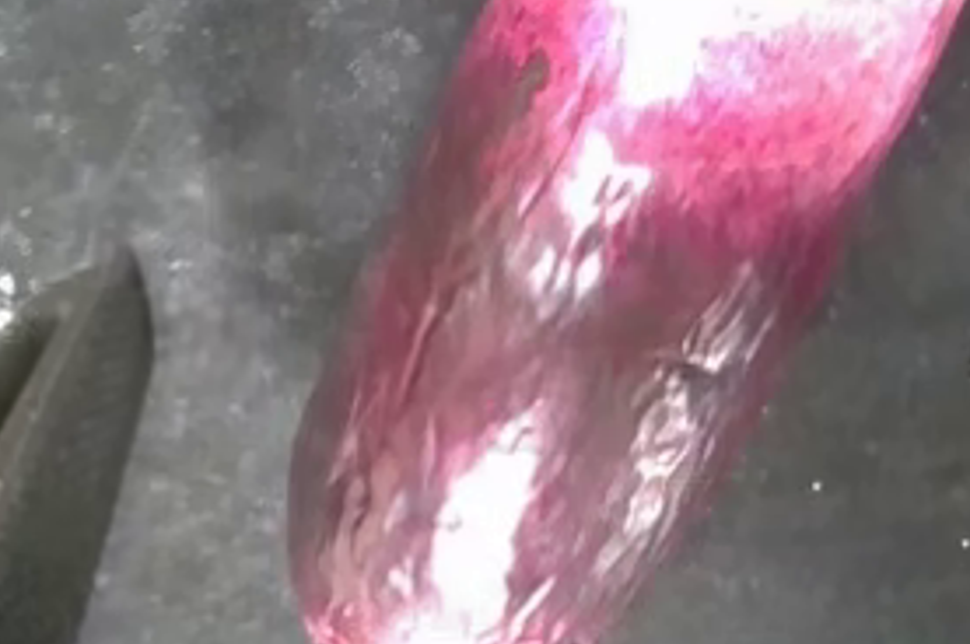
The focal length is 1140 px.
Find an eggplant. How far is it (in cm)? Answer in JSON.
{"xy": [632, 253], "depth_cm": 9.7}
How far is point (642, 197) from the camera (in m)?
0.095
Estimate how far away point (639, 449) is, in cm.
10.6
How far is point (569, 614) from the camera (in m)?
0.118
